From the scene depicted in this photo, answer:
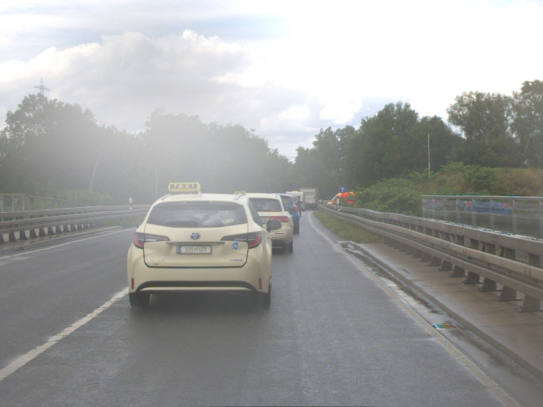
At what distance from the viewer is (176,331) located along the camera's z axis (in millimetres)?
13407

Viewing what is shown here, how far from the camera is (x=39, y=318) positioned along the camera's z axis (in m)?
13.5

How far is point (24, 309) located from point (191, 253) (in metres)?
2.57

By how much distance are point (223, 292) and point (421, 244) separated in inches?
373

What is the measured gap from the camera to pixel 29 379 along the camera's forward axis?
9.15 m

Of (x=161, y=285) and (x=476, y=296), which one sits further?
(x=476, y=296)

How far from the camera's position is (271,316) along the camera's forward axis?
1376 cm

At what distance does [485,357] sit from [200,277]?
4.14 m

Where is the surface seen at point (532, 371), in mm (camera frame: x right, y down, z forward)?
(2136, 1364, 9482)

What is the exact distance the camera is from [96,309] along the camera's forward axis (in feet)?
47.7

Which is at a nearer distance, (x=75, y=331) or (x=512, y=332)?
(x=512, y=332)

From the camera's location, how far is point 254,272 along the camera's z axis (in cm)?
1349

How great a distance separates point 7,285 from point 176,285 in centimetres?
559

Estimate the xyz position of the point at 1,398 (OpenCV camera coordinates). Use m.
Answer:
(-1.94, 1.39, 8.38)

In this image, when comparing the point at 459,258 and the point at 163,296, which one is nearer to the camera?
the point at 163,296

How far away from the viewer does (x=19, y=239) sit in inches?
1256

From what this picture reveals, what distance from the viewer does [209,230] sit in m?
13.5

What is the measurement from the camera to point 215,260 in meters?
13.5

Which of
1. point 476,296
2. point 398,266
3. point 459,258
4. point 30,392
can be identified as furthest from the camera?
point 398,266

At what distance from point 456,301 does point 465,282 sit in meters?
2.79

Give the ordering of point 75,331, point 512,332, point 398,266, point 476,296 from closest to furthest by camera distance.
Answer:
point 512,332 → point 75,331 → point 476,296 → point 398,266

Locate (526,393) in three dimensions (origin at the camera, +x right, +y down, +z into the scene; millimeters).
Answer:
(1909, 1414, 8698)

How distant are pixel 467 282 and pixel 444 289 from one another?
1.17 meters
